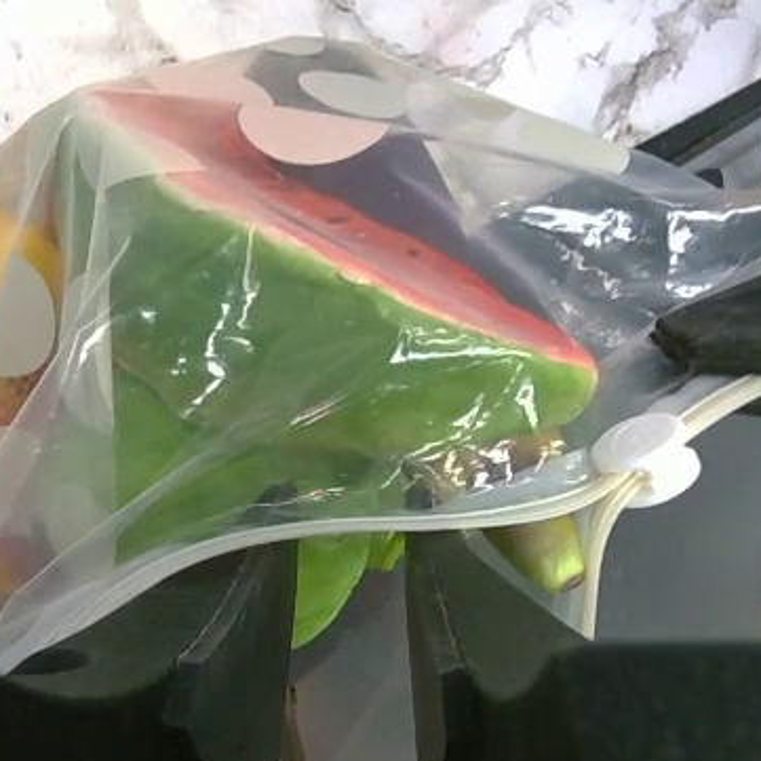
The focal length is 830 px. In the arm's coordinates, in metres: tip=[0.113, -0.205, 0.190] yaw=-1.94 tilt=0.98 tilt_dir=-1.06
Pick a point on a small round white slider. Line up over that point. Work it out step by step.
Small round white slider: pixel (646, 445)
Spot straight below the gripper: (351, 502)
Gap right in the picture ≈ 0.026 m
Gap up in the picture ≈ 0.013 m
Picture right, in the arm's axes = (cos(yaw), sin(yaw)) = (cos(-1.94), sin(-1.94)) = (-0.361, -0.933)
Picture up, in the arm's axes = (-sin(yaw), cos(yaw)) = (0.933, -0.361)
Move = gap right × picture right + gap up × picture up = 0.026 × (-0.361, -0.933) + 0.013 × (0.933, -0.361) = (0.003, -0.029) m
New position = tip + move = (0.113, -0.205) + (0.003, -0.029) = (0.116, -0.234) m
Distance to move = √(0.003² + (-0.029)²) = 0.029 m
Already lined up (within 0.02 m)? 0.029 ≥ 0.02, so no
